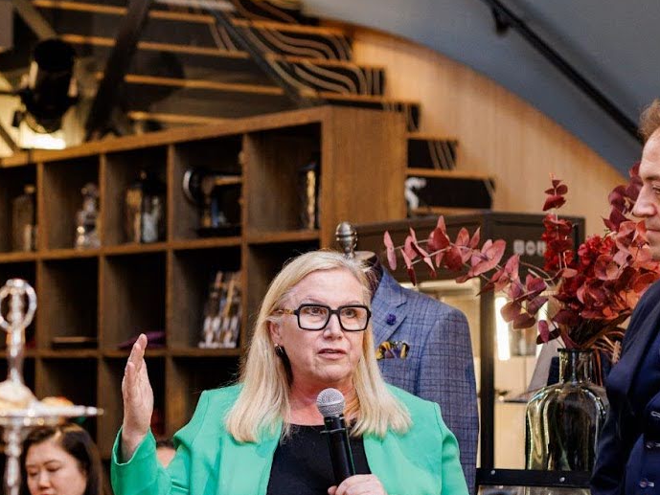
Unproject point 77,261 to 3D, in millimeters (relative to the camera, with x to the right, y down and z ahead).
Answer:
(-1225, 70, 8578)

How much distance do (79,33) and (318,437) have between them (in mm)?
5668

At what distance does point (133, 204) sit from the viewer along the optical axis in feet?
25.8

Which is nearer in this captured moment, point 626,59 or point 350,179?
point 350,179

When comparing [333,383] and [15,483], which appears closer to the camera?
[15,483]

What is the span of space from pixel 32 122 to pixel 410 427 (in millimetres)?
5810

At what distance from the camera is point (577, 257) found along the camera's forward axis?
13.1 ft

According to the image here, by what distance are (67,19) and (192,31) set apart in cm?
89

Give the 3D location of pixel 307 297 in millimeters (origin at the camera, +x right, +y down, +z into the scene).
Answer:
(-37, 84, 3012)

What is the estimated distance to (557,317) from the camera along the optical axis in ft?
13.1

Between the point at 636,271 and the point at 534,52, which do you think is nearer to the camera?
the point at 636,271

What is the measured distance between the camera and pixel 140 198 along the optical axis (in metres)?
7.82

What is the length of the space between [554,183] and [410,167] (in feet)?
14.6

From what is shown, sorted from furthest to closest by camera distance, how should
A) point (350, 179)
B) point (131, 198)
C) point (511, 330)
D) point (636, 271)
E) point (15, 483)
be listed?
1. point (131, 198)
2. point (350, 179)
3. point (511, 330)
4. point (636, 271)
5. point (15, 483)

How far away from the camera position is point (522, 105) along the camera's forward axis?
875 centimetres

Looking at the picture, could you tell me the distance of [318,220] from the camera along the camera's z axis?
667 cm

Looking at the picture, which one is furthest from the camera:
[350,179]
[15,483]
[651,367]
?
[350,179]

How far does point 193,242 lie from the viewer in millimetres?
7388

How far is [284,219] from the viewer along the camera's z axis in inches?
280

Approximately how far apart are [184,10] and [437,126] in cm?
185

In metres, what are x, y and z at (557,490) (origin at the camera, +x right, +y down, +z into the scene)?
(0.50, 0.54, 4.03)

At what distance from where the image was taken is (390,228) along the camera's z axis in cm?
529

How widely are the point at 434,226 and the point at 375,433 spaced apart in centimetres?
207
